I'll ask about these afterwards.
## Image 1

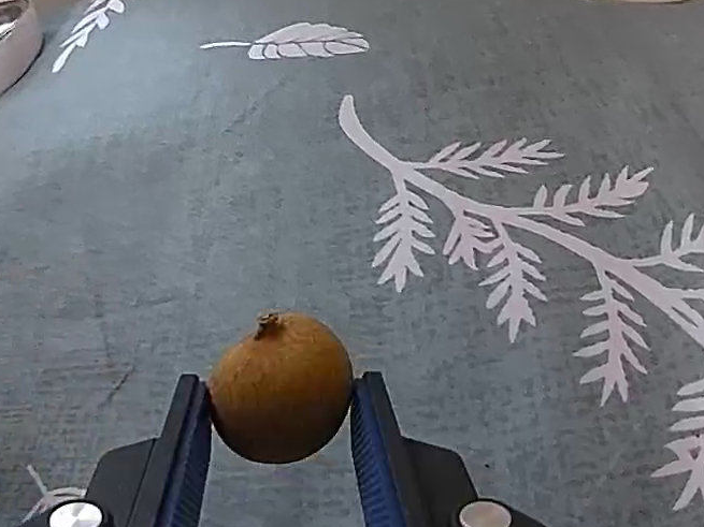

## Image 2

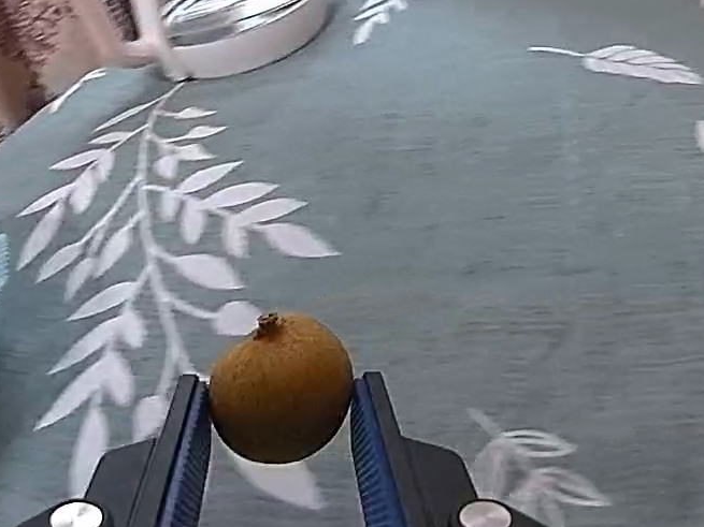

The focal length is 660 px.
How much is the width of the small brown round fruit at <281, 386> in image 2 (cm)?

~2.8 cm

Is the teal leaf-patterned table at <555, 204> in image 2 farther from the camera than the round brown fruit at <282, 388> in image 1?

yes

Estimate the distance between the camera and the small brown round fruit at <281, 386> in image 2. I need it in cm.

~11.3 cm

